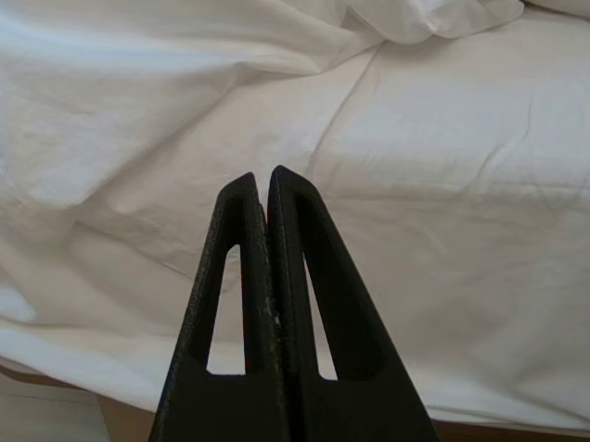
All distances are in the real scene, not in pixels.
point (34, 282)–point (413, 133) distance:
31.7 centimeters
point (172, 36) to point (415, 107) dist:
16.8 centimeters
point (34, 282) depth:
47.8 centimeters
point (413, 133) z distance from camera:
41.3 centimeters
